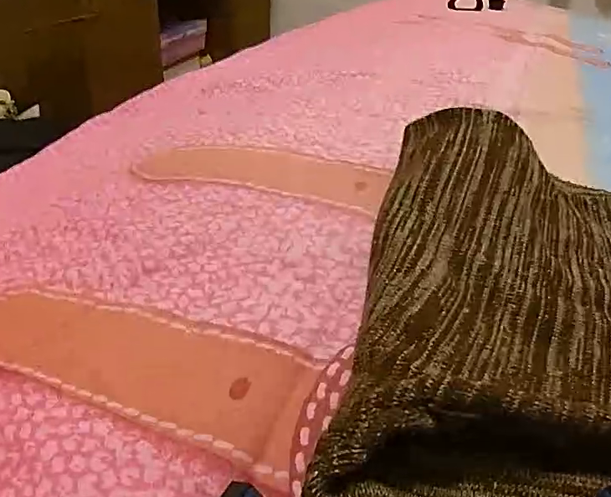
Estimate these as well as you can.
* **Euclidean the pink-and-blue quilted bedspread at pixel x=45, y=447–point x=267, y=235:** 10 cm
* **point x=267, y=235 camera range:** 19 cm
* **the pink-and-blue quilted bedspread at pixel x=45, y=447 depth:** 12 cm
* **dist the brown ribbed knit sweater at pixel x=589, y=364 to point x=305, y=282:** 9 cm
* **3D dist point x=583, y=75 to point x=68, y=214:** 42 cm
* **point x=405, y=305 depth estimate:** 13 cm
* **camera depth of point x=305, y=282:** 17 cm
